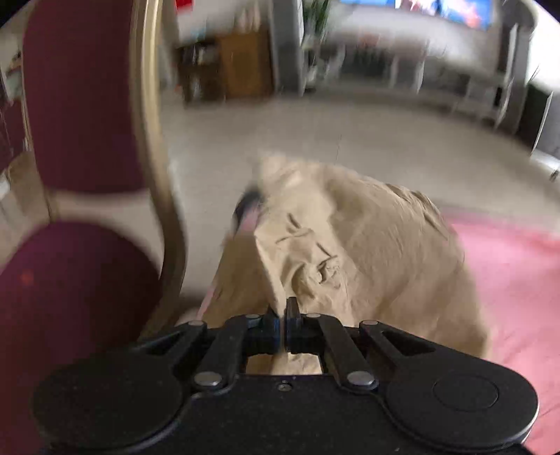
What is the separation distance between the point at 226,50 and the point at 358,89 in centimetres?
107.2

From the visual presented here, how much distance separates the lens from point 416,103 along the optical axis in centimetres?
167.7

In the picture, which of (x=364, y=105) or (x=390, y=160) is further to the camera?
(x=364, y=105)

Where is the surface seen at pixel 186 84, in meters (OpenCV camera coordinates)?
(-0.843, -1.364, 1.807)

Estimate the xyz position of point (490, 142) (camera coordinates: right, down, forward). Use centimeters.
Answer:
(152.8, -73.8, 135.3)

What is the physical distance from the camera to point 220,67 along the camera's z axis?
5.435 feet

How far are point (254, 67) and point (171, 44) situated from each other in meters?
0.823

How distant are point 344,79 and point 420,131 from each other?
2.419ft

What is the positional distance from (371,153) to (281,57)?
1.155 meters

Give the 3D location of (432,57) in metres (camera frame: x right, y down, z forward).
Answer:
(1.086, -1.361, 1.294)

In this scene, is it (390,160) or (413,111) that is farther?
(413,111)

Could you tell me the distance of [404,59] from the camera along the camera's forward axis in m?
1.381

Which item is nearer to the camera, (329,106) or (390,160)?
(390,160)

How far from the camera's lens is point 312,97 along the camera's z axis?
6.070 ft

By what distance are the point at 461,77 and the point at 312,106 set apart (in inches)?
50.24

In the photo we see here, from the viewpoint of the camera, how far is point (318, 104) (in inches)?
68.18

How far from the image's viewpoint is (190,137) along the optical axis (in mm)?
1511

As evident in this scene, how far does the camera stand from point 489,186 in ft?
3.362

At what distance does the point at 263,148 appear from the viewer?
1.292m

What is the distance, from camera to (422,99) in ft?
5.347

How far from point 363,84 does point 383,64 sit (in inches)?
9.52
